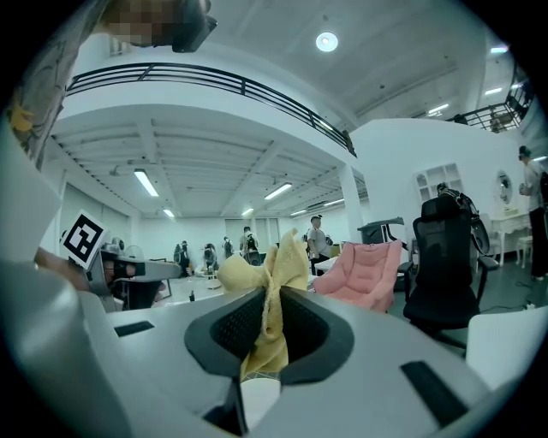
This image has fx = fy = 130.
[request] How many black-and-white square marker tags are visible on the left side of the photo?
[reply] There is one black-and-white square marker tag.
[request] Checking: how far is the spot at pixel (295,155) from the spot at pixel (168,170) (feet)? No need to be exact. Write numbers in words.
[reply] nine feet
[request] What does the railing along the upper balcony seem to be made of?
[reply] The railing seems to be made of metal.
[request] Depth of the pink padded armchair at (363,272) from the viewer (feet)? No need to be exact. Write numbers in words.
[reply] four feet
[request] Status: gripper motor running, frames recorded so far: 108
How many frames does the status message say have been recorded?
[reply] 108 frames
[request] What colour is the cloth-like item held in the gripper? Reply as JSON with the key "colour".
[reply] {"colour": "yellow"}
